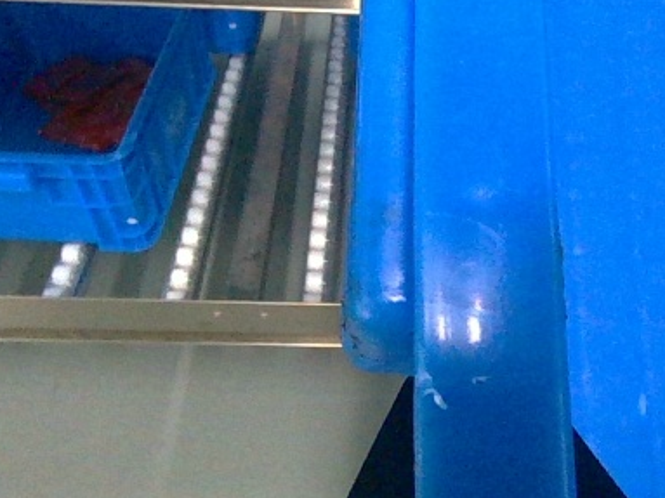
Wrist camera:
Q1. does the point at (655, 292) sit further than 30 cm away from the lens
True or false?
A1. False

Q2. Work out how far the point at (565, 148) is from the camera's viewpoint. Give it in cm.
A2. Around 24.6 cm

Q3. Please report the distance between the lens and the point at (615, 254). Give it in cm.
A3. Around 23.3 cm

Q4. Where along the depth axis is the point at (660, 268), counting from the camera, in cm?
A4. Around 22.9 cm

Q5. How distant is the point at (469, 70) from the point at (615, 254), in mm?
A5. Around 179 mm

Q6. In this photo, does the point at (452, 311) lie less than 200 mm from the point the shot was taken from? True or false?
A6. True

